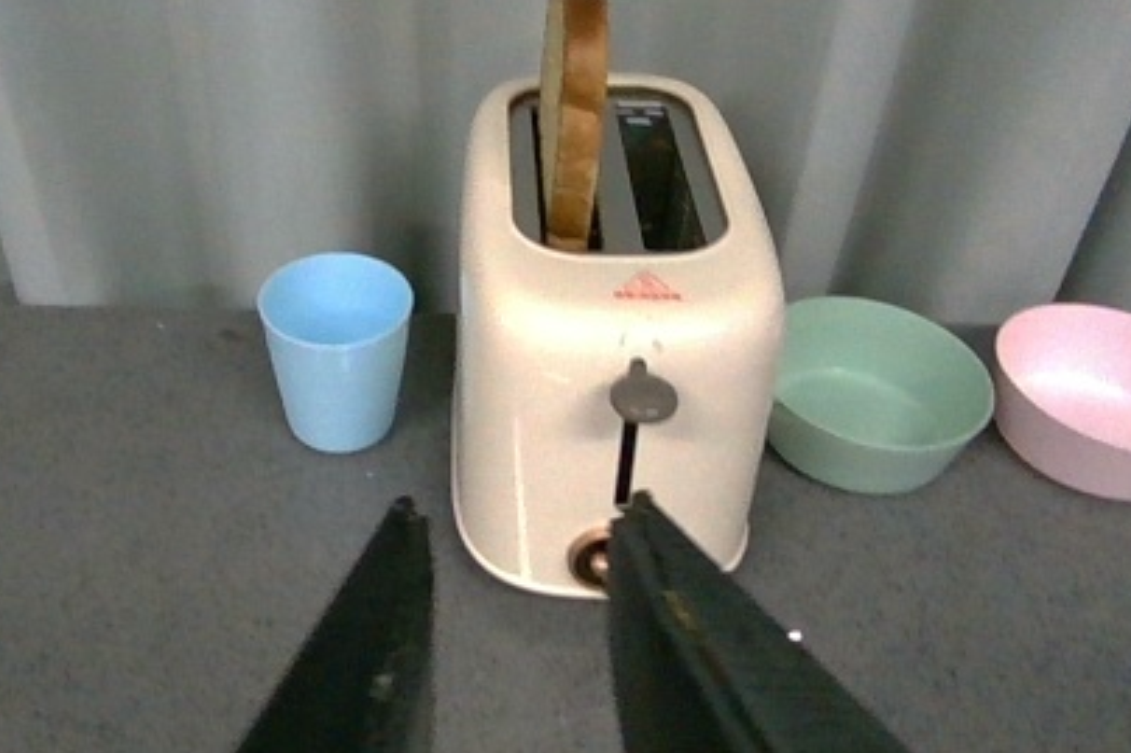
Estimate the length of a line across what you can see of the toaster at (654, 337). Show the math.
Actual size ≈ 12.6 cm
Endpoints: (459, 329), (780, 343)
Size in the image = √((780 − 459)² + (343 − 329)²) = 321 px
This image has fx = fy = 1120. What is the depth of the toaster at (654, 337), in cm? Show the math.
Depth = focal length × actual size / size in the image = 1120 × 12.6 / 321 = 44.0 cm
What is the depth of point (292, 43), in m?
0.580
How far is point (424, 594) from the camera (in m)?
0.086
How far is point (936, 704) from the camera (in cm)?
46.7
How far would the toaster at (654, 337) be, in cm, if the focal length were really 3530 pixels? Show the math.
Depth = focal length × actual size / size in the image = 3530 × 12.6 / 321 = 138.6 cm
